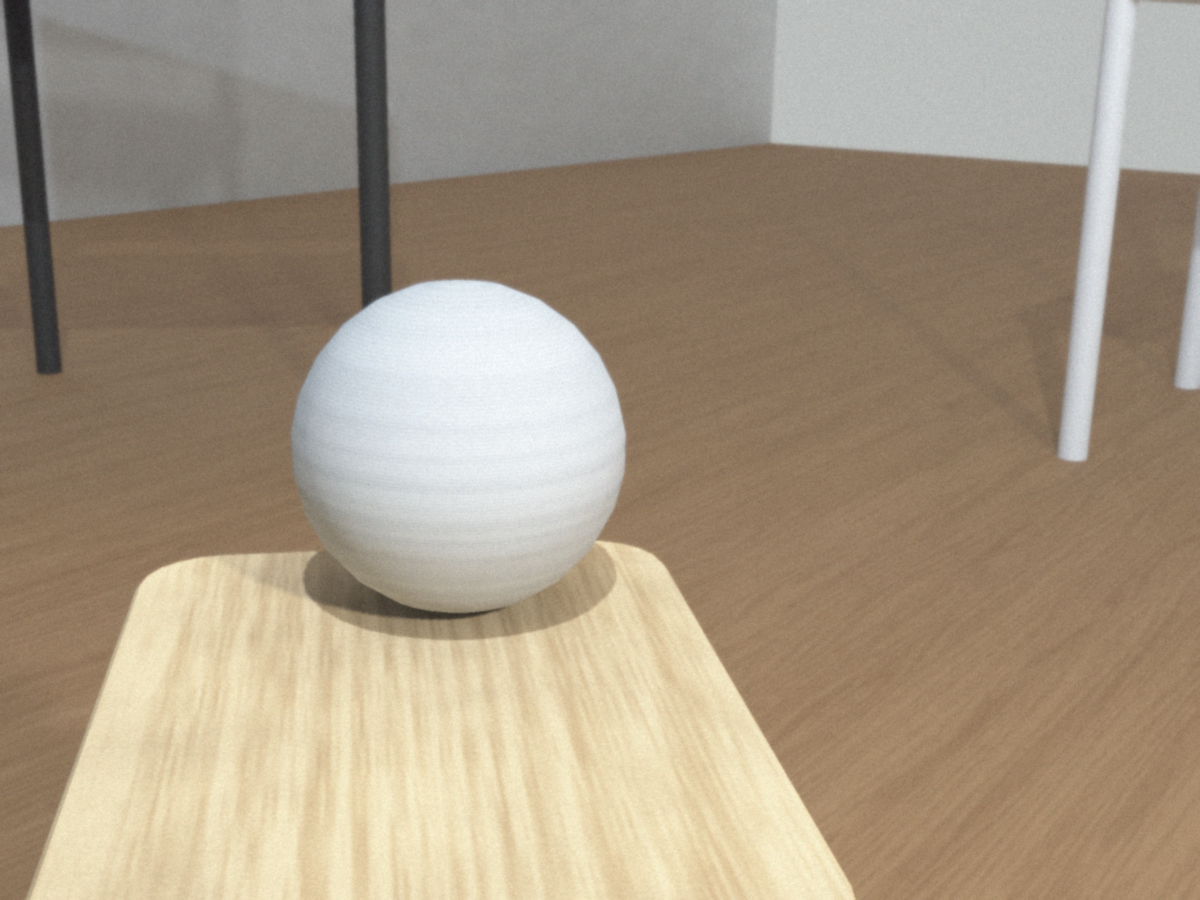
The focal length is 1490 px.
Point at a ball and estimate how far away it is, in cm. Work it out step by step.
Position in the image: (458, 446)
Edge pixels: (292, 446), (624, 446)
Span in pixels = 624 - 292 = 332 px
Actual span ≈ 6.4 cm
Depth = focal length · actual span / span in pixels = 1490 · 6.4 / 332 = 28.7 cm
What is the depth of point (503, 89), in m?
3.939
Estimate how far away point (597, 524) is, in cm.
28.9
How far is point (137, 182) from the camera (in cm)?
308.3
